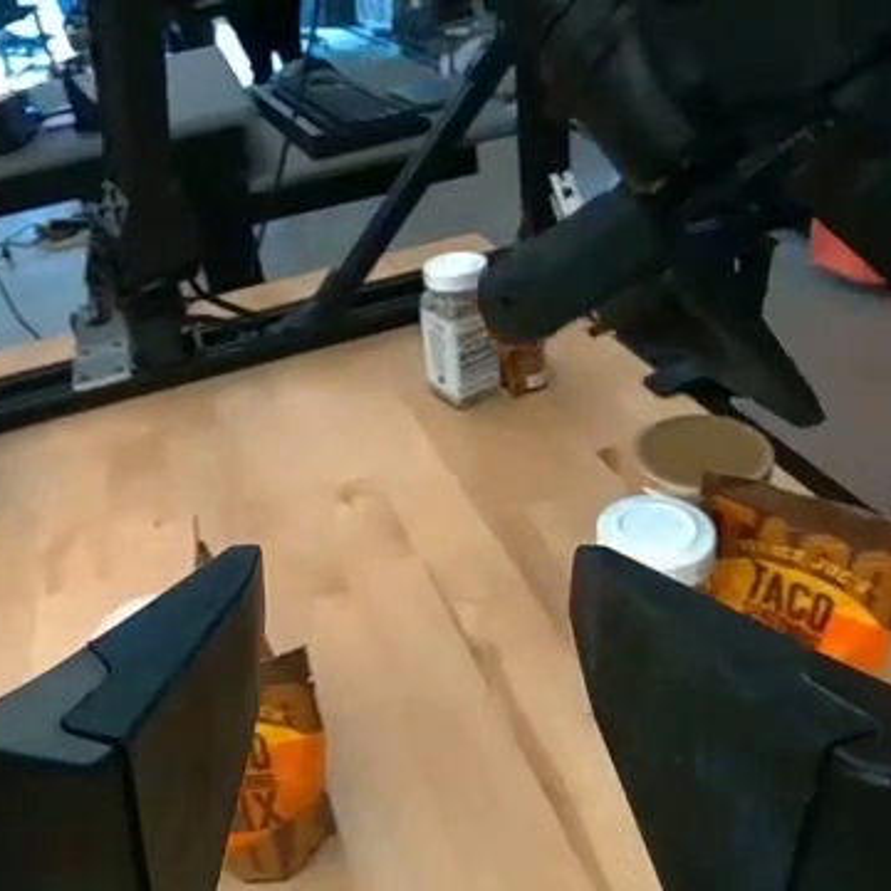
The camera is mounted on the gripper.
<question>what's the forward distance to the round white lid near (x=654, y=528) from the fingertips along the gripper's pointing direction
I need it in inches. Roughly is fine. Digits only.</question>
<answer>8</answer>
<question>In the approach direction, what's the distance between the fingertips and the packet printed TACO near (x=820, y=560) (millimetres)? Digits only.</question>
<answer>172</answer>
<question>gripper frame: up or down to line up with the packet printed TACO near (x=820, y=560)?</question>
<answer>down</answer>
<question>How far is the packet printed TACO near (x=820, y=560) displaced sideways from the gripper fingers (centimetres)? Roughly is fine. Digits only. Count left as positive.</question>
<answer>-17</answer>
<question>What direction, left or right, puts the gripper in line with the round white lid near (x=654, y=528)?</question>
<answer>right</answer>
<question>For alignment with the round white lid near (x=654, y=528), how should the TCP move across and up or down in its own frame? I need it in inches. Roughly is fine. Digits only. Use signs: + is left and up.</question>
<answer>-4, -3</answer>
